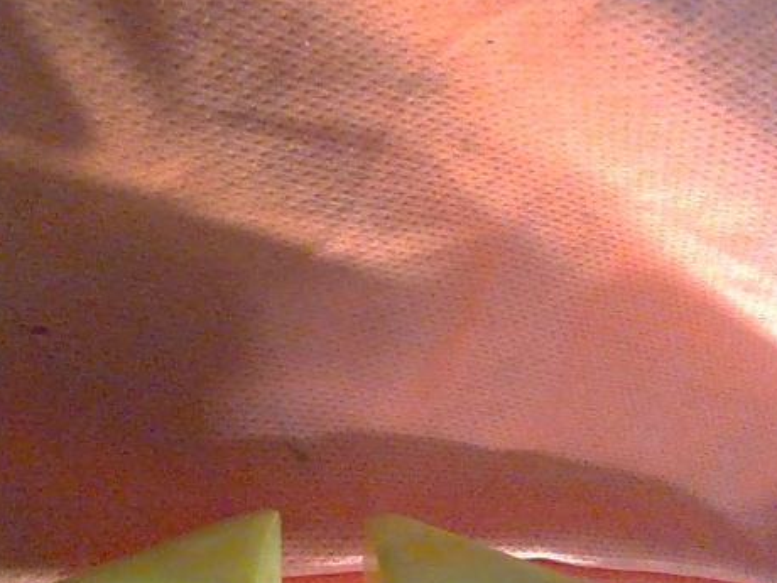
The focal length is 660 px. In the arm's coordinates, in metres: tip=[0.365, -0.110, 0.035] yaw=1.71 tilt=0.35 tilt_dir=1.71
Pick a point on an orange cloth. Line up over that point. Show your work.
Orange cloth: at (330, 213)
Going straight down, the gripper lands at: (287, 474)
Gap right in the image ≈ 0.009 m
Gap up in the image ≈ 0.042 m
Image right, in the arm's axes = (cos(yaw), sin(yaw)) = (cos(1.71), sin(1.71)) = (-0.139, 0.990)
Image up, in the arm's axes = (-sin(yaw), cos(yaw)) = (-0.990, -0.139)
Move = gap right × image right + gap up × image up = 0.009 × (-0.139, 0.990) + 0.042 × (-0.990, -0.139) = (-0.043, 0.003) m
Goal = tip + move = (0.365, -0.110) + (-0.043, 0.003) = (0.322, -0.107) m
Distance to move = √((-0.043)² + 0.003²) = 0.043 m
Already lined up (within 0.02 m)? 0.043 ≥ 0.02, so no
